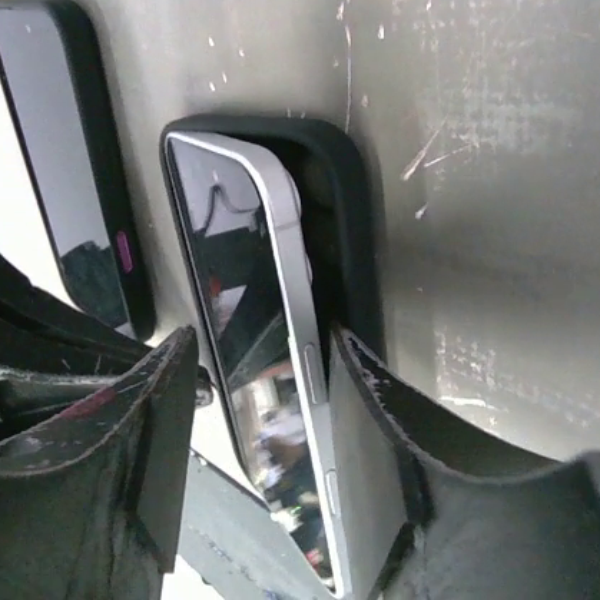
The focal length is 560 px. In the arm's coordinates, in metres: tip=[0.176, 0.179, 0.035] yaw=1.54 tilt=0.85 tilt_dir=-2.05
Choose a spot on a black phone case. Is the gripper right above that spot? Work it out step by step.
Black phone case: at (75, 27)
Going straight down, the gripper lands at: (328, 298)
Error right in the picture: about -0.112 m
Error up in the picture: about 0.063 m
Picture right, in the arm's axes = (cos(yaw), sin(yaw)) = (cos(1.54), sin(1.54)) = (0.031, 1.000)
Picture up, in the arm's axes = (-sin(yaw), cos(yaw)) = (-1.000, 0.031)
Move = error right * picture right + error up * picture up = -0.112 * (0.031, 1.000) + 0.063 * (-1.000, 0.031) = (-0.066, -0.110) m
Target = tip + move = (0.176, 0.179) + (-0.066, -0.110) = (0.110, 0.069) m
Length of the move = sqrt((-0.066)^2 + (-0.110)^2) = 0.128 m
Lined up (within 0.02 m)? 0.128 >= 0.02, so no
